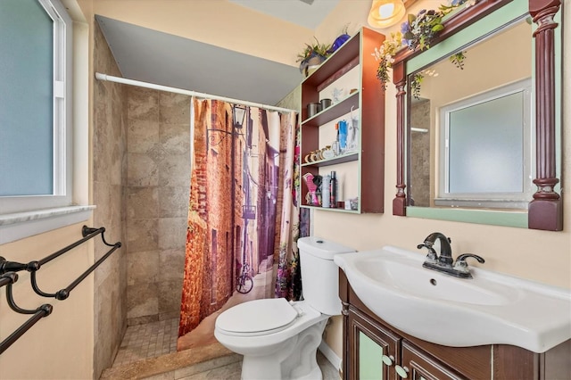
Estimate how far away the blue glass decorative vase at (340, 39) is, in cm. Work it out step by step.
Edges: (348, 28), (328, 52)
Real size ≈ 19.3 cm
Apparent size = √((348 − 328)² + (52 − 28)²) = 31 px
Focal length ≈ 230 px
Distance from the camera = focal length × real size ÷ apparent size = 230 × 19.3 ÷ 31 = 143.2 cm
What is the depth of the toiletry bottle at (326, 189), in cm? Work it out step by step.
Edges: (326, 174), (325, 207)
Real size ≈ 21.8 cm
Apparent size = √((326 − 325)² + (207 − 174)²) = 33 px
Distance from the camera = focal length × real size ÷ apparent size = 230 × 21.8 ÷ 33 = 151.9 cm
